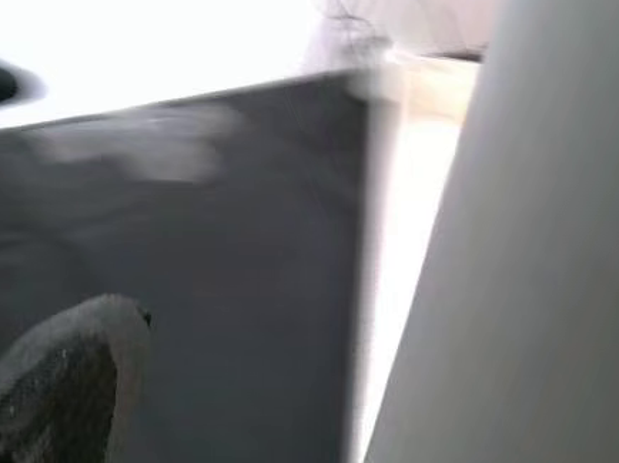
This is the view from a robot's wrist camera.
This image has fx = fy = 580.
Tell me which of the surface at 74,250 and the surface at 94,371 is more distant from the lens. the surface at 74,250
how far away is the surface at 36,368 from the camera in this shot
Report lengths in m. 0.069 m
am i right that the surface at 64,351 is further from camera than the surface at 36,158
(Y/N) N
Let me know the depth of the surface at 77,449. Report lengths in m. 0.072 m
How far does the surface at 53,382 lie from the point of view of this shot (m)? 0.069 m
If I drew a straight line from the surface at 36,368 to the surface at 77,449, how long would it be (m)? 0.012 m
